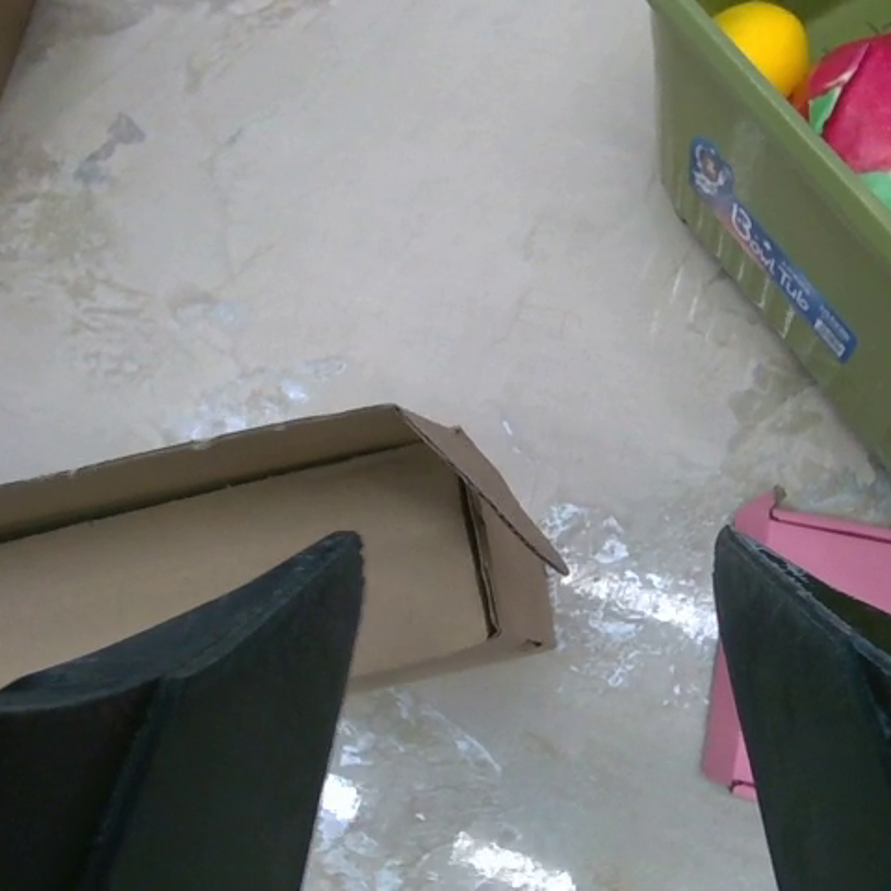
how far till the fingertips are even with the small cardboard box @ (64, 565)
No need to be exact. ~26 mm
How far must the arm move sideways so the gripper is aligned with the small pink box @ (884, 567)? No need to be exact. Right by 158 mm
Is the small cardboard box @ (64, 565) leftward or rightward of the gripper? Left
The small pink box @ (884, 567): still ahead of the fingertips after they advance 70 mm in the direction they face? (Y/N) Y
